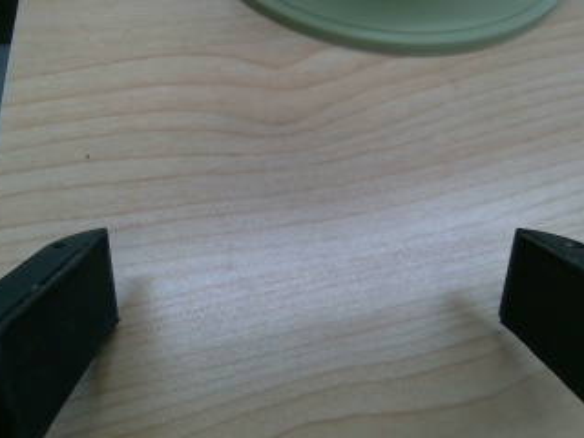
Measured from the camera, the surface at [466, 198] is 11.7 cm away.
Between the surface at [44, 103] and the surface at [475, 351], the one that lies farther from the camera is the surface at [44, 103].
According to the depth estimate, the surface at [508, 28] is 14.5 cm from the camera.
